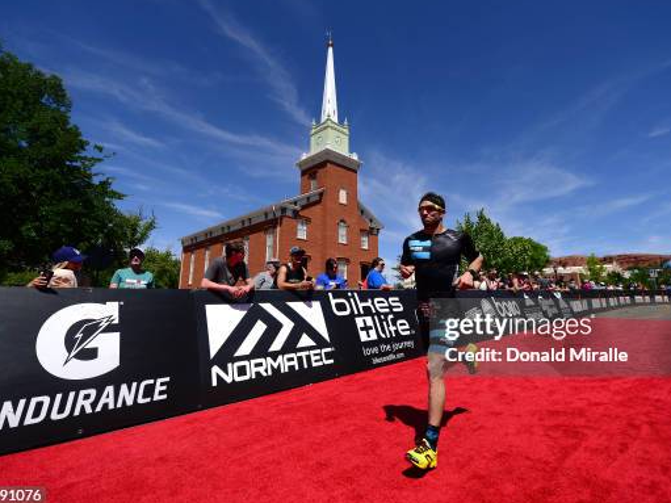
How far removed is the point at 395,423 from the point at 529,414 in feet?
5.03

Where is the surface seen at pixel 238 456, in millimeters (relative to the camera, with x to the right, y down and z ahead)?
(-835, 1787, 3097)

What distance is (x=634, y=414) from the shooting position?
3624 millimetres

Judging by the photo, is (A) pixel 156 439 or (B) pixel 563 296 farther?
(B) pixel 563 296

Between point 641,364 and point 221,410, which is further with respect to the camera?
point 641,364

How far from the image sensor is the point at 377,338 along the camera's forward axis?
7.01 metres

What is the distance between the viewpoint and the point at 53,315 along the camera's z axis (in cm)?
385

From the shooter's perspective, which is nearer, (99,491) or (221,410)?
(99,491)

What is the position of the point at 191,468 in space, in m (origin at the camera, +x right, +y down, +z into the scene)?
(-1.17, 1.77, 2.93)

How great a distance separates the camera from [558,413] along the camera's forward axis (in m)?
3.77

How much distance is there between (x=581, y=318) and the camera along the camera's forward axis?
14208mm

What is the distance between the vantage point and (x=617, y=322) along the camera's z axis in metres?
13.0

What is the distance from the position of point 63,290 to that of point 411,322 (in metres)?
6.45

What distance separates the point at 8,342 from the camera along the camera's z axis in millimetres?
3572

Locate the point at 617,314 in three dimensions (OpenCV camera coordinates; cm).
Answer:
(1378, 307, 1601)

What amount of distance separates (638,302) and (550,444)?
27.2 m

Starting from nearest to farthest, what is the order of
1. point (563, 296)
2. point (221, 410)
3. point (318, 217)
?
point (221, 410), point (563, 296), point (318, 217)

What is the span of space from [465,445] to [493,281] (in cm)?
1143

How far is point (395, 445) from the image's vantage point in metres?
3.13

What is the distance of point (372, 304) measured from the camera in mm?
7288

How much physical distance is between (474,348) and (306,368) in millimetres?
2681

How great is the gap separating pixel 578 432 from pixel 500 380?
2.18 metres

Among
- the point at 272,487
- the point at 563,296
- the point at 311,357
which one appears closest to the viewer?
the point at 272,487
